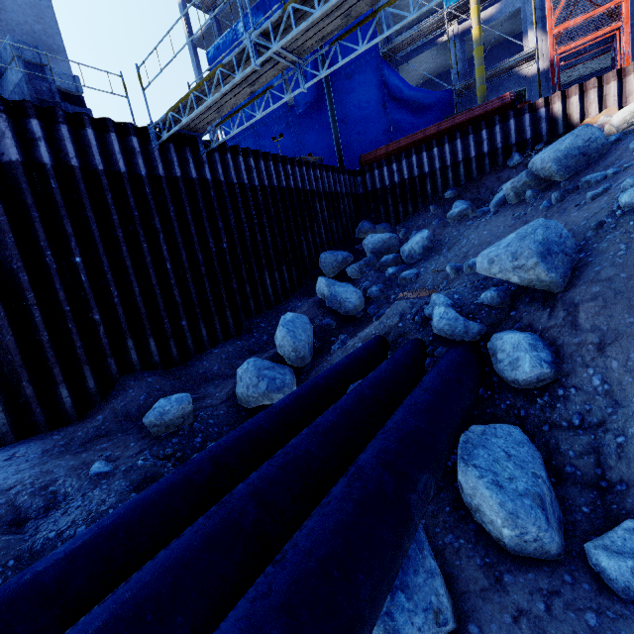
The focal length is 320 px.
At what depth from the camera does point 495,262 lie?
5.01m

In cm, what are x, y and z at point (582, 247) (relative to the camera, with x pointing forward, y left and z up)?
(516, -433, 114)

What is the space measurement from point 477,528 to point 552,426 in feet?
5.32

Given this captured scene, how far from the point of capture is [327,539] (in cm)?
199

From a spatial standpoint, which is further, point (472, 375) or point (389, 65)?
point (389, 65)

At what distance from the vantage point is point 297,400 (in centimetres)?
418

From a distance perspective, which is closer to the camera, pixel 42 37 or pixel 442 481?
pixel 442 481

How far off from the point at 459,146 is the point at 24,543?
17.4 m

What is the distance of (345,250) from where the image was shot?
15.2 metres

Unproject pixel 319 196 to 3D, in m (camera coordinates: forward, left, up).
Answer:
(14.35, -0.11, 5.45)

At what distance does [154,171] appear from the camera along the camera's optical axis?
8516mm

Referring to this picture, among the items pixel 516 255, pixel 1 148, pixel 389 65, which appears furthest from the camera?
pixel 389 65

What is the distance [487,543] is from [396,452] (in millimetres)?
1317

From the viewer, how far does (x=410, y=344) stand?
5.47m

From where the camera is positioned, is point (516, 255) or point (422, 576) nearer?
point (422, 576)

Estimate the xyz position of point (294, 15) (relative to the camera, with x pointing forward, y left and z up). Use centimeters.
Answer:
(565, 40, 538)

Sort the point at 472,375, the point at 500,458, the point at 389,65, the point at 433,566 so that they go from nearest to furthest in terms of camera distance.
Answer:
1. the point at 433,566
2. the point at 500,458
3. the point at 472,375
4. the point at 389,65

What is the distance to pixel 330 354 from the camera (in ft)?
26.8

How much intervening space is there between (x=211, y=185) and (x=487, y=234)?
27.1 feet

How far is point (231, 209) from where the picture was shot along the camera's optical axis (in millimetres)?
10477

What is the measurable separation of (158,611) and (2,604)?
3.61ft

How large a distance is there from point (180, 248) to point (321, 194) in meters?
7.68

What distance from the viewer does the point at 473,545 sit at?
9.66 ft
